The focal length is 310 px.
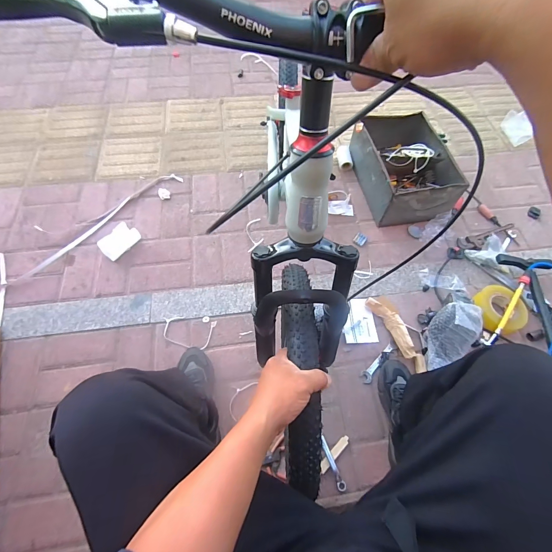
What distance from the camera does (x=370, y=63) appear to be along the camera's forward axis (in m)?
0.232

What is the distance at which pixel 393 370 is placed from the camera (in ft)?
2.683

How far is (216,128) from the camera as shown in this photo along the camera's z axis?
1.332m

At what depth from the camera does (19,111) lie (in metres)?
1.371

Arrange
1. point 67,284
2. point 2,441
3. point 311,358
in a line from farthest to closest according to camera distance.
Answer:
point 67,284
point 2,441
point 311,358

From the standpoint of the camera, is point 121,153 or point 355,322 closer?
point 355,322

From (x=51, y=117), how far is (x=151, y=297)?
0.995 m

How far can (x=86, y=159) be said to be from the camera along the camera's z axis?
1.249 meters

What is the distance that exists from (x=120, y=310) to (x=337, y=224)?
30.27 inches

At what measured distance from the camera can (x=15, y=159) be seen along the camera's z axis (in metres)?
1.240

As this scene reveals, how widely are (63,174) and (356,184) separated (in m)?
1.118

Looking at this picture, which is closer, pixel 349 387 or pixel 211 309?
pixel 349 387

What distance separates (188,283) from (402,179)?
0.881 metres

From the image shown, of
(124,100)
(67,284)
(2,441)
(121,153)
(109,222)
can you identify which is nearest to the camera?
(2,441)

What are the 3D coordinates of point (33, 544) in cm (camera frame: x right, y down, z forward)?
(-50.4, 56.0, 66.7)

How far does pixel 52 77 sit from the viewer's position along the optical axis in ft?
4.855

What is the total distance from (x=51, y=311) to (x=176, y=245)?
40.3 cm

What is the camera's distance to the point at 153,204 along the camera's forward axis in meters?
1.137

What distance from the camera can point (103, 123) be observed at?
4.431ft

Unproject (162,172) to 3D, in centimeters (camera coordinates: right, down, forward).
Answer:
(-43.2, -39.9, 121.5)

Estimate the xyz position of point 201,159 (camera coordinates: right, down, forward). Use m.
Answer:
(-0.289, -0.456, 1.233)

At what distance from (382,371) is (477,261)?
536 millimetres

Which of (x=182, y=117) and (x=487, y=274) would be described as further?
(x=182, y=117)
